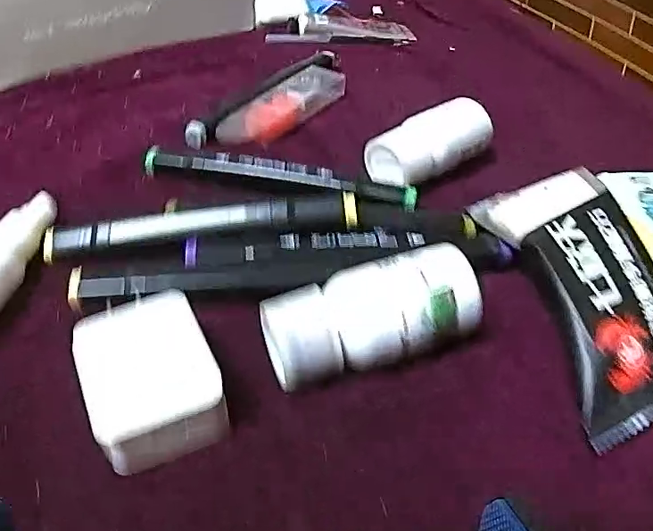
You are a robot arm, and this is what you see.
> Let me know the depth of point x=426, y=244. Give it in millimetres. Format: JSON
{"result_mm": 245}
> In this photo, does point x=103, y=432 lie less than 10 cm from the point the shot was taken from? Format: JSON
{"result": false}
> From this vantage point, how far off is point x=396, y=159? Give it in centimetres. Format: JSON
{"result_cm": 28.6}
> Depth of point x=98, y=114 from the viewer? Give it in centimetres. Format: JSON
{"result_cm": 35.8}
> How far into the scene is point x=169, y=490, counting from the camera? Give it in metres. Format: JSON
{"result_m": 0.167}
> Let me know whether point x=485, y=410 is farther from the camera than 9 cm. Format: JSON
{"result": true}
